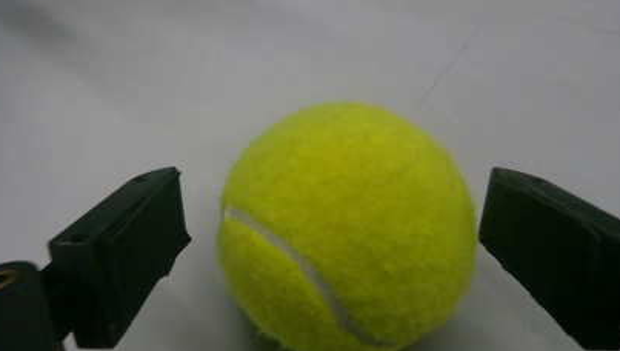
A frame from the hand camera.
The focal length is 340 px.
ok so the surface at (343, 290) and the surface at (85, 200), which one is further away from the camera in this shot The surface at (85, 200)
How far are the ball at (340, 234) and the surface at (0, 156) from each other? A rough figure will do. Roughly 17 centimetres
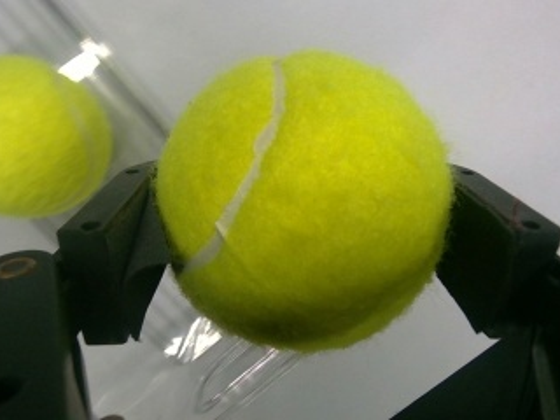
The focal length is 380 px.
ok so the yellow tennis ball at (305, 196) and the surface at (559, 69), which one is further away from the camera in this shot The surface at (559, 69)
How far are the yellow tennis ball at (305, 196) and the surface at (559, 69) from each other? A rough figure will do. Roughly 22 centimetres
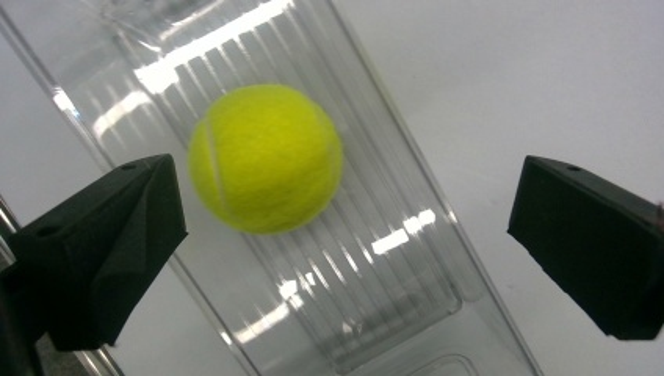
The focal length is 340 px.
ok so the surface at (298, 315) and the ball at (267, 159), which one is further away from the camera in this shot The surface at (298, 315)
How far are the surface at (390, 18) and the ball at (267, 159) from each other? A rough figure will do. Roughly 12 centimetres
